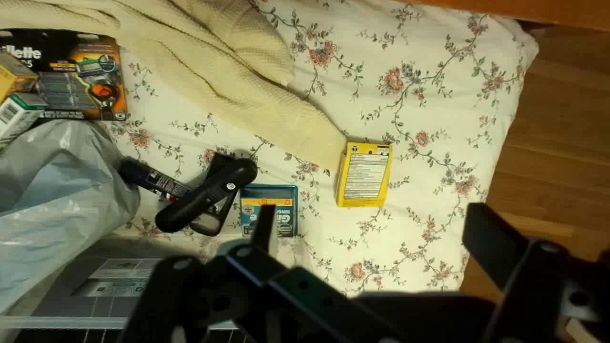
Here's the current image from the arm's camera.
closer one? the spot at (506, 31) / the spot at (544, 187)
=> spot at (506, 31)
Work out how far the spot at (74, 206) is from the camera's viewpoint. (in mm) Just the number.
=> 464
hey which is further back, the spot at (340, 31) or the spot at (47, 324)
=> spot at (340, 31)
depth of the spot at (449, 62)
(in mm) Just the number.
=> 545
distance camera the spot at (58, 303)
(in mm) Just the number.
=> 431
